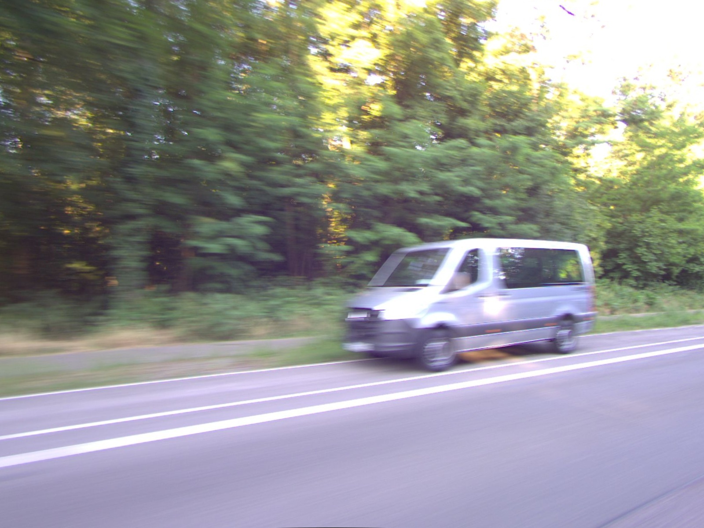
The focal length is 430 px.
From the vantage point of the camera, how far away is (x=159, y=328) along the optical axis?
10805 millimetres

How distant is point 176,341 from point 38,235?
9187 mm

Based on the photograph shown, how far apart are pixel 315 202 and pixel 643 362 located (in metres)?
9.63

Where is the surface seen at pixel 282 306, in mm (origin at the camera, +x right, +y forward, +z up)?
(-2111, 13051, -1221)

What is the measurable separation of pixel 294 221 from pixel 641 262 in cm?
1991

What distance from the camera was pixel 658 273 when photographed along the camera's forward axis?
99.2 ft

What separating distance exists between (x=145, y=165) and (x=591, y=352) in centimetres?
1126

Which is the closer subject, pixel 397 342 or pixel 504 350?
pixel 397 342

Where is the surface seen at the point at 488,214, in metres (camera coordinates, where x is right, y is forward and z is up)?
(5.22, 16.89, 1.82)

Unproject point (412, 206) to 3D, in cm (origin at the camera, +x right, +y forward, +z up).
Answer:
(261, 1901, 240)

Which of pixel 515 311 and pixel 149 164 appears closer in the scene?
pixel 515 311

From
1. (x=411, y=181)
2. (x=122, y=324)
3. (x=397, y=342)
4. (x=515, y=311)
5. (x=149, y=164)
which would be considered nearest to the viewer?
(x=397, y=342)

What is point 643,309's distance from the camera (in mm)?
18703

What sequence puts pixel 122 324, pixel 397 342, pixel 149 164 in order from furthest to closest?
pixel 149 164 → pixel 122 324 → pixel 397 342

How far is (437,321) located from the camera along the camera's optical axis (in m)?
7.63

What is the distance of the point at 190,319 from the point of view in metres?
11.0

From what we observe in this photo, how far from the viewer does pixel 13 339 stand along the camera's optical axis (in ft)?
28.9

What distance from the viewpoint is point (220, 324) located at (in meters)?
10.8

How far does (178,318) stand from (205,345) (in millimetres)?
1505

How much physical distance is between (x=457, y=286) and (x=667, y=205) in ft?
85.8

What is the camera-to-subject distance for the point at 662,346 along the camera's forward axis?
9.87 meters

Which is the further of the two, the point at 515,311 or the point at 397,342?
the point at 515,311

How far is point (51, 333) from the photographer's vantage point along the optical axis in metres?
10.2
